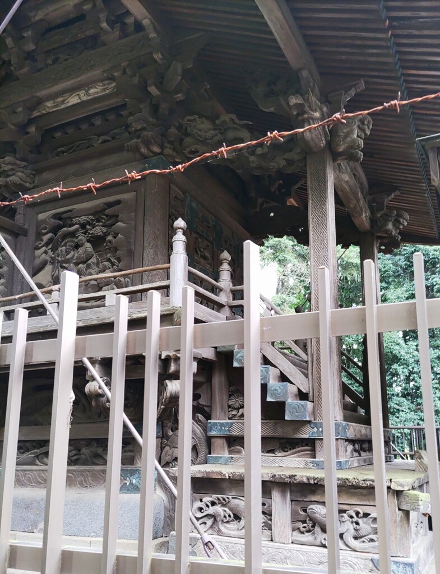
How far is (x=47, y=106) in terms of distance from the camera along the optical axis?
21.8 feet

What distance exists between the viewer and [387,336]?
1617cm

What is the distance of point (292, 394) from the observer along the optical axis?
191 inches

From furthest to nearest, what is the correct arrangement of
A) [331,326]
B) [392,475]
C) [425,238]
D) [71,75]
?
[425,238], [71,75], [392,475], [331,326]

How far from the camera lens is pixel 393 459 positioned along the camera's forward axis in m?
8.27

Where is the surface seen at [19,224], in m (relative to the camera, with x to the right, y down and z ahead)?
(-2.67, -0.83, 6.94)

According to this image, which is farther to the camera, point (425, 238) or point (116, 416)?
point (425, 238)

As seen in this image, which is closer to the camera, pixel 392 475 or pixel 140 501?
pixel 140 501

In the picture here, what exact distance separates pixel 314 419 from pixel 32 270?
4180mm

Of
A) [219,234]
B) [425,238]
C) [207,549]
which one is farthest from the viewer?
[425,238]

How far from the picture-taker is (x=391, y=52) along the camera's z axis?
15.8 feet

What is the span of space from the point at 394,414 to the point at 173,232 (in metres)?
11.7

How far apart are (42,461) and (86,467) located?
0.85m

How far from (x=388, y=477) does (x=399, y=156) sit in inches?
161

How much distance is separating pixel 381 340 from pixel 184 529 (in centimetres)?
579

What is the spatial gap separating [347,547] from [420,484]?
903 millimetres

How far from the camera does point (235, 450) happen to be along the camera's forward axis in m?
5.10

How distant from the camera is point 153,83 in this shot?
579 cm

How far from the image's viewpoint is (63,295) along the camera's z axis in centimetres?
208

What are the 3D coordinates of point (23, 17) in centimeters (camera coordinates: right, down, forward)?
(-232, -319, 615)

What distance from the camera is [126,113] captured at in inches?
251

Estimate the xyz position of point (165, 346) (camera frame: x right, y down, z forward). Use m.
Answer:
(-0.20, 0.22, 1.88)

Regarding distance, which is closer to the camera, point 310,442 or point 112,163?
point 310,442
